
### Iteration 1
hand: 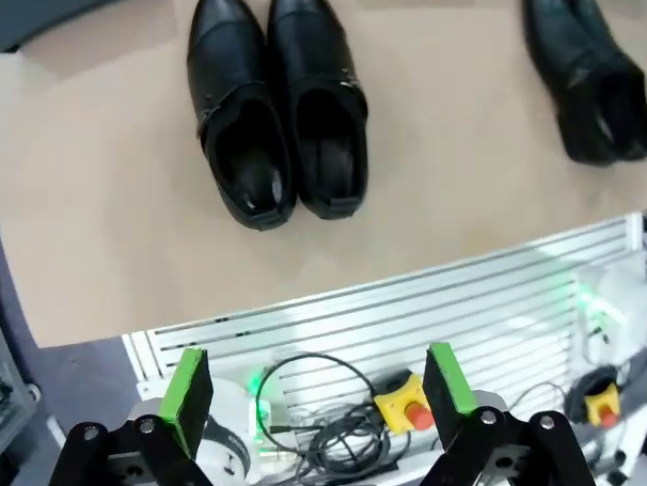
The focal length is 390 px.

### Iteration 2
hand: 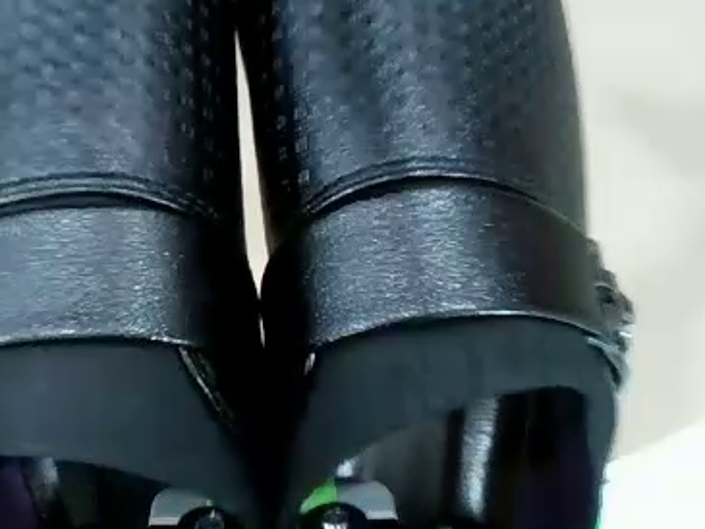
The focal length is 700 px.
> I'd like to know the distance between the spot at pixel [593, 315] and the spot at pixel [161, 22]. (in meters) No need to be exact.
0.10
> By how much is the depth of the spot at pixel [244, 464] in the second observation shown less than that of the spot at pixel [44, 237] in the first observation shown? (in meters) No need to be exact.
0.29
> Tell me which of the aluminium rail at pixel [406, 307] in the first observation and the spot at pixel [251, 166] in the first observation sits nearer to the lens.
spot at pixel [251, 166] in the first observation
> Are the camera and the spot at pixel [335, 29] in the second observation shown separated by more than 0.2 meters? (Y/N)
N
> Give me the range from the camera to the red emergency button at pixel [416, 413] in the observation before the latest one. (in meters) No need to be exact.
0.54
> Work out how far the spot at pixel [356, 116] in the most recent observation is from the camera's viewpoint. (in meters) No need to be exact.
0.12
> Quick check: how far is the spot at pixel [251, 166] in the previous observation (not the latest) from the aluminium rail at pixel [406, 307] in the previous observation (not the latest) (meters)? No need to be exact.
0.38
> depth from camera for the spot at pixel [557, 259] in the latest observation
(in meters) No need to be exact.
0.12
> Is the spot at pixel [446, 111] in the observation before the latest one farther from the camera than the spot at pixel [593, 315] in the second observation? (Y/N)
Y
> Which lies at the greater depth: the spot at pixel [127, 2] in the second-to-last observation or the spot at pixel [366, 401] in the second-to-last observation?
spot at pixel [366, 401] in the second-to-last observation
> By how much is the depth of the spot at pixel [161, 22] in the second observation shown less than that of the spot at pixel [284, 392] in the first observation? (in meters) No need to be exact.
0.49
